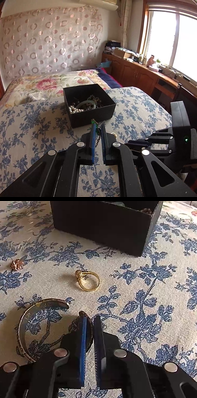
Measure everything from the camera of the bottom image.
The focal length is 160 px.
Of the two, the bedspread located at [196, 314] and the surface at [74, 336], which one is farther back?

the bedspread located at [196, 314]

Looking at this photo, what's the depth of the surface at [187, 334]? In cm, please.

~13.1 centimeters

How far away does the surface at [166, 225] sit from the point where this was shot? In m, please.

~0.230 meters

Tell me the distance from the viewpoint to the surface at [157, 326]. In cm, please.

~13.6 centimeters

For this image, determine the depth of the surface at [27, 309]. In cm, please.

~13.3 centimeters

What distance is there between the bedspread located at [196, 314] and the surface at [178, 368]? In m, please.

~0.096 meters

